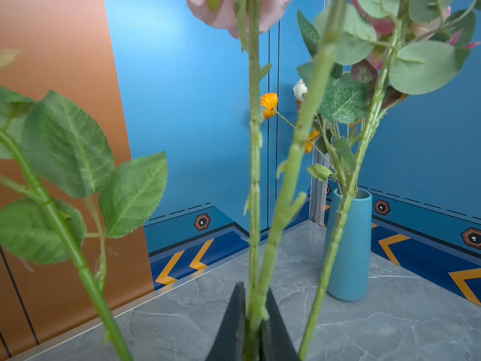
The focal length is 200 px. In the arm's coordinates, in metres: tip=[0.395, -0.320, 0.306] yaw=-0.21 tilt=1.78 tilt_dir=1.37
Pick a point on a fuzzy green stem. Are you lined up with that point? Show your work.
Fuzzy green stem: pixel (370, 128)
Going straight down, the gripper lands at: (250, 293)
Error right in the picture: about 0.078 m
Error up in the picture: about 0.056 m
Picture right, in the arm's axes = (cos(yaw), sin(yaw)) = (cos(-0.21), sin(-0.21)) = (0.978, -0.208)
Picture up, in the arm's axes = (-sin(yaw), cos(yaw)) = (0.208, 0.978)
Move = error right * picture right + error up * picture up = 0.078 * (0.978, -0.208) + 0.056 * (0.208, 0.978) = (0.088, 0.039) m
Goal = tip + move = (0.395, -0.320) + (0.088, 0.039) = (0.483, -0.281) m
Length of the move = sqrt(0.088^2 + 0.039^2) = 0.096 m
Lined up (within 0.02 m)? 0.096 >= 0.02, so no
